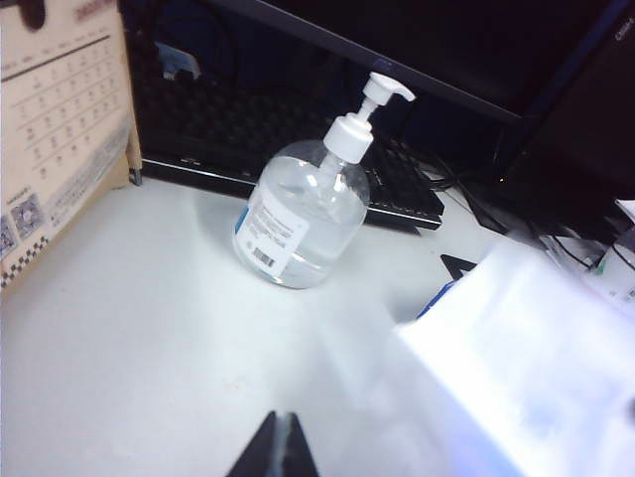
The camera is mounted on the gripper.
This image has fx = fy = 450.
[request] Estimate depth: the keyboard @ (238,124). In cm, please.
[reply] It's 42.9 cm away.
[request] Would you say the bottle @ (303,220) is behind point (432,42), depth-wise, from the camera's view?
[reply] No.
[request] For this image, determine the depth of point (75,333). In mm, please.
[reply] Looks like 240 mm.
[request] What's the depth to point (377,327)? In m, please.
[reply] Roughly 0.368 m from the viewpoint.
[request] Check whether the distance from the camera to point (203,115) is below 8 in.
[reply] No.
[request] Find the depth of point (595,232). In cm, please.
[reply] Maybe 75.4 cm.
